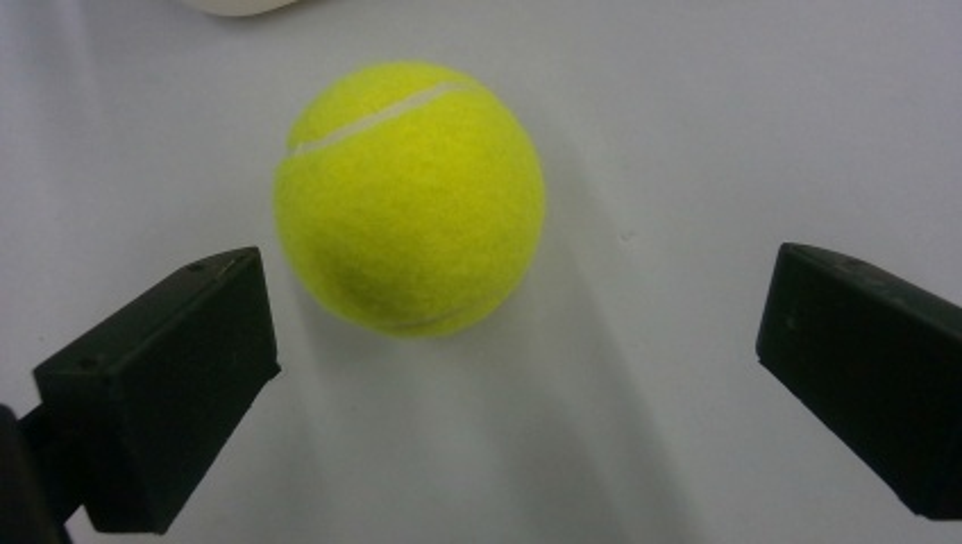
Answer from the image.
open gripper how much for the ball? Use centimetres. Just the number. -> 5.8
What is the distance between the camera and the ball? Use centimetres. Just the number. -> 9.5
